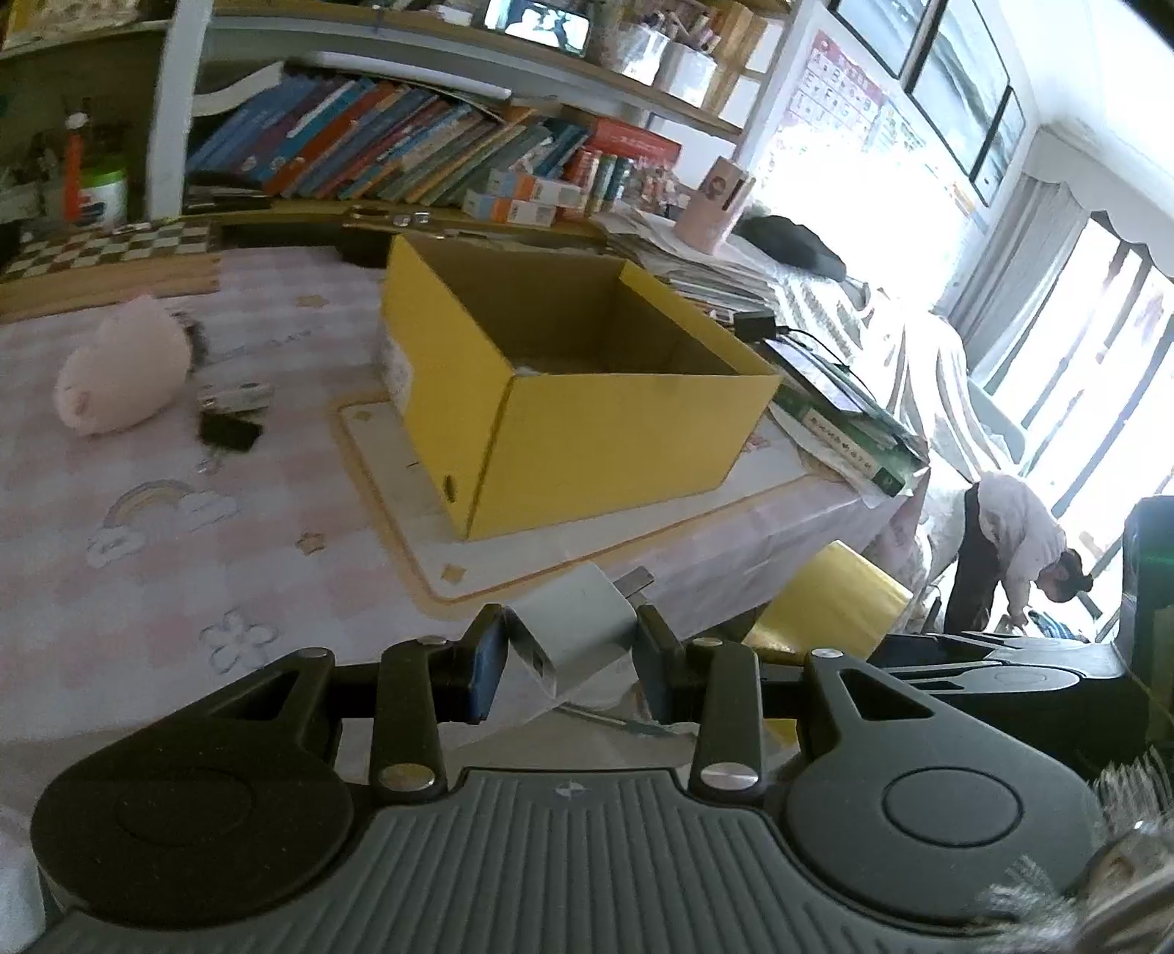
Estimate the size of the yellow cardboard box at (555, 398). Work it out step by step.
Actual size ≈ 28.3 cm
Edge pixels: (386, 379), (756, 422)
Size in pixels = √((756 − 386)² + (422 − 379)²) = 372 px
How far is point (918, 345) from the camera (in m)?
2.05
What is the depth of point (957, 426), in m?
2.14
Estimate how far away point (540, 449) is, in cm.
29.8
